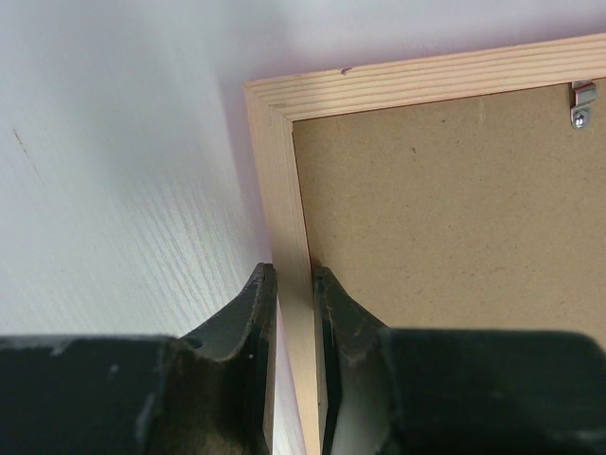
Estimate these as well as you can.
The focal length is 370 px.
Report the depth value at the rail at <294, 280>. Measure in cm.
about 14.6 cm

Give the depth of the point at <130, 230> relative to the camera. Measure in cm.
about 15.2 cm

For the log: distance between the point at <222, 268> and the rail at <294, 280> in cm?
about 3.5 cm

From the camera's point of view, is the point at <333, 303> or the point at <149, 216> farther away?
the point at <149, 216>

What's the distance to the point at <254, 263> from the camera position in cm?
about 16.0 cm

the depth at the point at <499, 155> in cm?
about 14.4 cm

